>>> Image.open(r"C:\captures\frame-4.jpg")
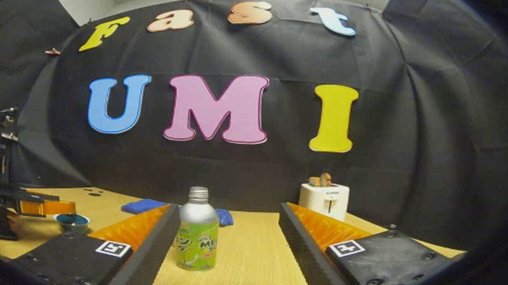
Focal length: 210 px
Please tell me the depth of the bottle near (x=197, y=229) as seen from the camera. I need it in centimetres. The camera is 23 centimeters from the bottle near (x=197, y=229).
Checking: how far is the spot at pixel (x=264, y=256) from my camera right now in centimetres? It's 33 centimeters away.
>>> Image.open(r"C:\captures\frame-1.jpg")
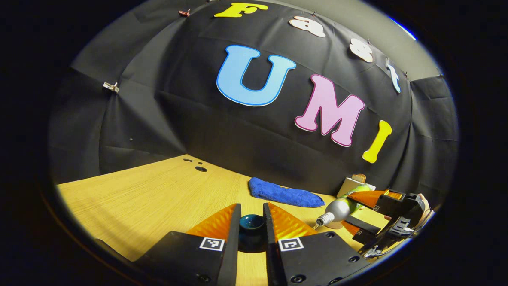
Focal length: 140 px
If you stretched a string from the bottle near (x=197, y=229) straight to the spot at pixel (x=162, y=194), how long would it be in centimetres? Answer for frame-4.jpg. ~47 centimeters
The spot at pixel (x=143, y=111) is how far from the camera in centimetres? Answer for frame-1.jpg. That's 47 centimeters.
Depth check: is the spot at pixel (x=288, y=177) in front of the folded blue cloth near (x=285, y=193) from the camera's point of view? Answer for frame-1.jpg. No
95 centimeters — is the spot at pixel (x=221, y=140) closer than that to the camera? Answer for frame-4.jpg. Yes
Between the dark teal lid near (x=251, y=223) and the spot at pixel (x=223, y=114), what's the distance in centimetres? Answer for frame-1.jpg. They're about 56 centimeters apart.
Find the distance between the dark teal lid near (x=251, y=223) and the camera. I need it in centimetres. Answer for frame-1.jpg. Looks like 11 centimeters.
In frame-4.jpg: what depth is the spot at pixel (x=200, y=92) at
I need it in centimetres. Its depth is about 63 centimeters.
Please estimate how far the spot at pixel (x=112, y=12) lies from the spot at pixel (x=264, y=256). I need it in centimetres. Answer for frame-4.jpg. Around 236 centimeters.
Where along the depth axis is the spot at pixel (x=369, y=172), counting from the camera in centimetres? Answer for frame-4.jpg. 65 centimeters from the camera.
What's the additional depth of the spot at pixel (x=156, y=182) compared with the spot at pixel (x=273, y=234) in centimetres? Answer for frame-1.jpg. Close to 21 centimeters.
